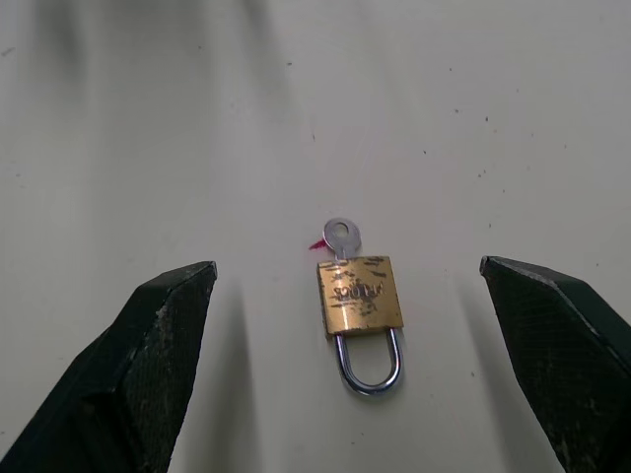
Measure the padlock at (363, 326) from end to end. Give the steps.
Actual size ~ 5.9 cm
Opposite edges: (343, 219), (377, 394)
Size in the image = sqrt((377 - 343)**2 + (394 - 219)**2) = 178 px
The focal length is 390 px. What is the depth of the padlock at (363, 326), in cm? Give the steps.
Depth = focal length * actual size / size in the image = 390 * 5.9 / 178 = 12.9 cm
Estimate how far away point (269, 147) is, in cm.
15.0
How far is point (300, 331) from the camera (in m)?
0.123
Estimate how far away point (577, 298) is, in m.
0.070
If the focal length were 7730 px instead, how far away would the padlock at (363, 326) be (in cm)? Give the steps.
Depth = focal length * actual size / size in the image = 7730 * 5.9 / 178 = 256.2 cm
